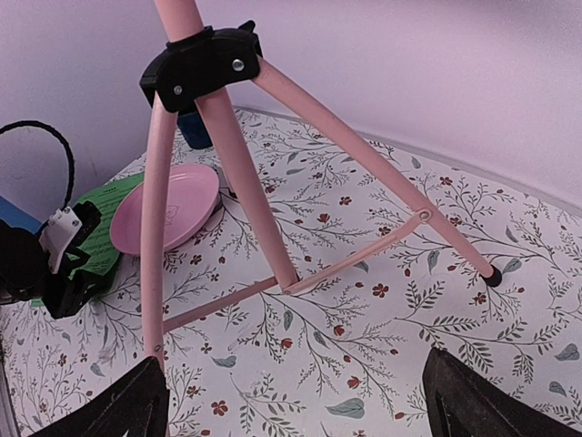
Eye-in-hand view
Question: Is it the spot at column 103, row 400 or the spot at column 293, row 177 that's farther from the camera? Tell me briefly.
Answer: The farther one is the spot at column 293, row 177.

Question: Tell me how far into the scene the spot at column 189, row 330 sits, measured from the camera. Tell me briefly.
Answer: 322mm, roughly.

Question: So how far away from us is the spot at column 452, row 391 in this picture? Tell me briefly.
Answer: Roughly 73mm.

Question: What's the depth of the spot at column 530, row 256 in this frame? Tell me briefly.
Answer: Roughly 282mm from the viewpoint.

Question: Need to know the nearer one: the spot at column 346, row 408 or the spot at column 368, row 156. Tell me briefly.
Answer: The spot at column 368, row 156 is closer to the camera.

